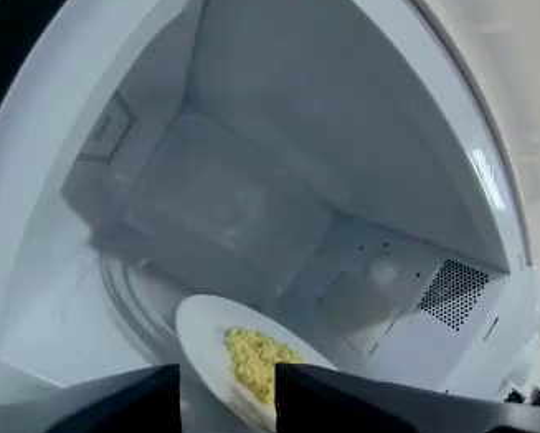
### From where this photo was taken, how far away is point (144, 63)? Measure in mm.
About 128 mm.

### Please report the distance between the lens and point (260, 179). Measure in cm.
About 36.0 cm.

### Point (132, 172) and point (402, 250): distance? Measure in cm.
About 33.0 cm.

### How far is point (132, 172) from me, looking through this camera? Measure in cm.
About 27.3 cm.

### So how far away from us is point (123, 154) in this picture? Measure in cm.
About 24.0 cm.

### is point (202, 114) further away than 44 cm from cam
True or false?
False.

